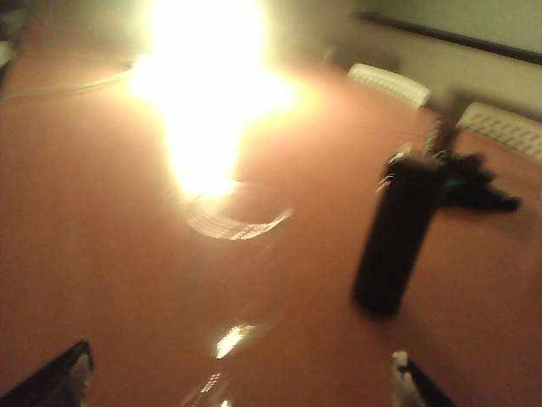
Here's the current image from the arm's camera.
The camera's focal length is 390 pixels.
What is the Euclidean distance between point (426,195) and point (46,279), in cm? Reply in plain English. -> The direct distance between point (426,195) and point (46,279) works out to 45 centimetres.
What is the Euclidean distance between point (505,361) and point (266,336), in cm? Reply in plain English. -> The direct distance between point (505,361) and point (266,336) works out to 28 centimetres.
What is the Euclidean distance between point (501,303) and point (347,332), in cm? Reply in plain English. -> The direct distance between point (501,303) and point (347,332) works out to 25 centimetres.
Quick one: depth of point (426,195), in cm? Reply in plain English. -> The distance between the lens and point (426,195) is 40 centimetres.
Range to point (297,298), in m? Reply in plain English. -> From the lens, point (297,298) is about 0.51 metres away.
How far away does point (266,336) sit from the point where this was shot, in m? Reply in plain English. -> The estimated depth of point (266,336) from the camera is 0.45 metres.
